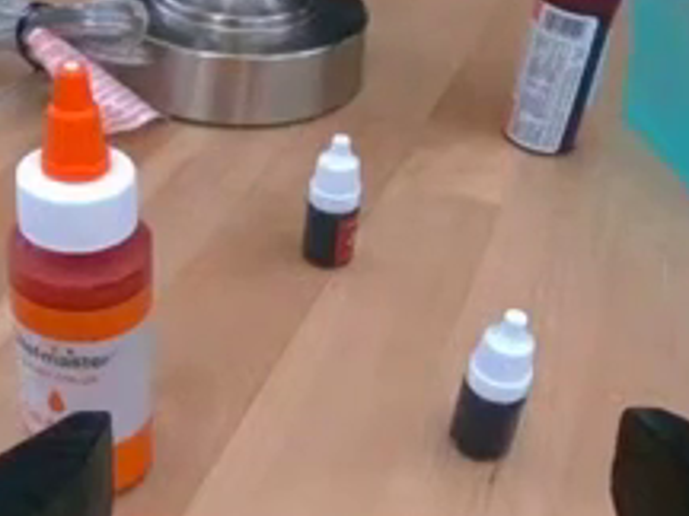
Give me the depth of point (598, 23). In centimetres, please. 43 centimetres
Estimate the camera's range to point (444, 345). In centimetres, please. 35 centimetres
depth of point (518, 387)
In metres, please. 0.29 metres
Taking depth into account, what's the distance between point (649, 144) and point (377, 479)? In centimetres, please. 25 centimetres
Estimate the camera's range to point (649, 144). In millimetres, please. 484 millimetres
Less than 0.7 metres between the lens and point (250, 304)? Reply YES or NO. YES
